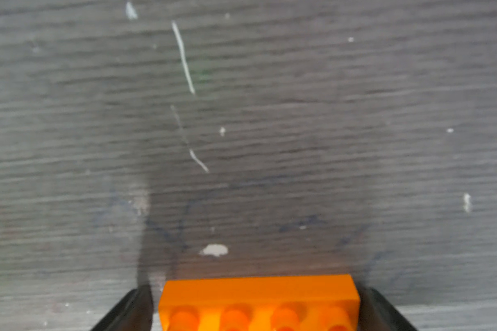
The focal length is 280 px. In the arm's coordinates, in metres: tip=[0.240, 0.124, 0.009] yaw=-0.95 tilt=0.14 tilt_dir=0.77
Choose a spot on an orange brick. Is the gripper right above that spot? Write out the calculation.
Orange brick: at (259, 326)
Where the gripper would land: (264, 301)
Offset right in the picture ~ -0.001 m
Offset up in the picture ~ 0.000 m
Picture right, in the arm's axes = (cos(yaw), sin(yaw)) = (cos(-0.95), sin(-0.95)) = (0.582, -0.813)
Picture up, in the arm's axes = (-sin(yaw), cos(yaw)) = (0.813, 0.582)
Move = offset right * picture right + offset up * picture up = -0.001 * (0.582, -0.813) + 0.000 * (0.813, 0.582) = (-0.001, 0.001) m
New position = tip + move = (0.240, 0.124) + (-0.001, 0.001) = (0.239, 0.125) m
Length of the move = sqrt((-0.001)**2 + 0.001**2) = 0.001 m
Lined up (within 0.02 m)? 0.001 < 0.02, so yes
